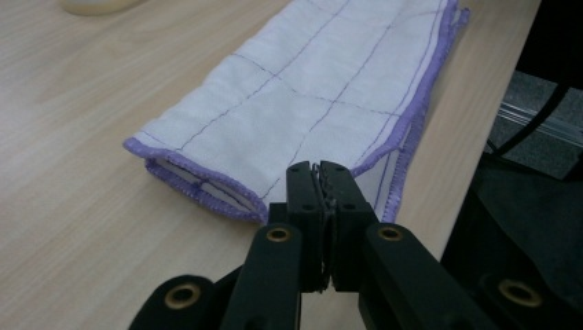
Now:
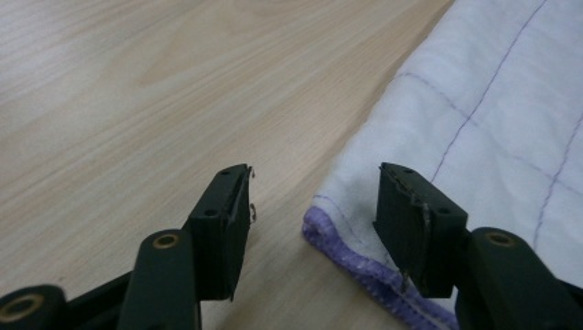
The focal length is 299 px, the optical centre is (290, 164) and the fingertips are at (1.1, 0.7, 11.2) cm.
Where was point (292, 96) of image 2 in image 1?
[158, 93]
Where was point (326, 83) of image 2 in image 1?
[185, 80]
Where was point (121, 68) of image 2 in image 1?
[22, 94]
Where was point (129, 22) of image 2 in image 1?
[31, 62]
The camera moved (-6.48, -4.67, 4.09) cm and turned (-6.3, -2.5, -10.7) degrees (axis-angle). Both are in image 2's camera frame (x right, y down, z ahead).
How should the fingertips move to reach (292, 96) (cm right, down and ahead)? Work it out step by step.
In image 1: (158, 93)
Lens distortion: small
With the camera's turn undone = (158, 93) rotated by (6.3, 2.5, 10.7) degrees = (187, 36)
Shift in x = 187 − 292 = -105 px
Pixels from centre = 187 − 290 = -103 px
Depth = (focal length × move right − pixels from centre × move ahead) / shift = (299 × (-6.48) − (-103) × 4.09) / (-105) = (-1937.52 − (-421.27)) / (-105) = -1516.25 / (-105) = 14.4 cm
Right of the camera = (x − centre x) × depth / focal length = (292 − 290) × 14.4 / 299 = 0.1 cm
Down from the camera = (y − centre y) × depth / focal length = (96 − 164) × 14.4 / 299 = -3.3 cm
From the fingertips = (right, down, depth) − fingertips = (0.1, -3.3, 14.4) − (1.1, 0.7, 11.2) = (-1.0, -4.0, 3.2) cm
Between the fingers? no
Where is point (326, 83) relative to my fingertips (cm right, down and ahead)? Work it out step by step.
In image 1: (185, 80)
Lens distortion: small
With the camera's turn undone = (185, 80) rotated by (6.3, 2.5, 10.7) degrees = (216, 27)
Shift in x = 216 − 326 = -110 px
Pixels from centre = 216 − 290 = -74 px
Depth = (focal length × move right − pixels from centre × move ahead) / shift = (299 × (-6.48) − (-74) × 4.09) / (-110) = (-1937.52 − (-302.66)) / (-110) = -1634.86 / (-110) = 14.9 cm
Right of the camera = (x − centre x) × depth / focal length = (326 − 290) × 14.9 / 299 = 1.8 cm
Down from the camera = (y − centre y) × depth / focal length = (83 − 164) × 14.9 / 299 = -4.0 cm
From the fingertips = (right, down, depth) − fingertips = (1.8, -4.0, 14.9) − (1.1, 0.7, 11.2) = (0.7, -4.7, 3.7) cm
Between the fingers? no
